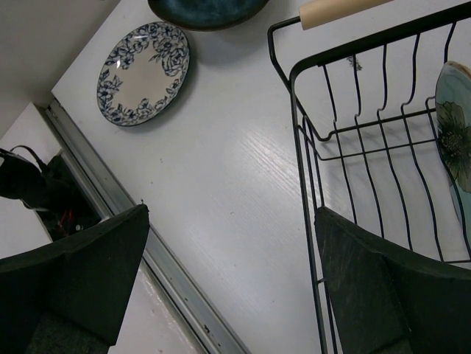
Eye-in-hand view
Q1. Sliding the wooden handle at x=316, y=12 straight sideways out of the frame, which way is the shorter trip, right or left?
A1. right

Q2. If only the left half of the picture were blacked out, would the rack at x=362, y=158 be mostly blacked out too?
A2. no

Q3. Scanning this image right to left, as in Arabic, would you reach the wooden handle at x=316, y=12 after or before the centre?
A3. before

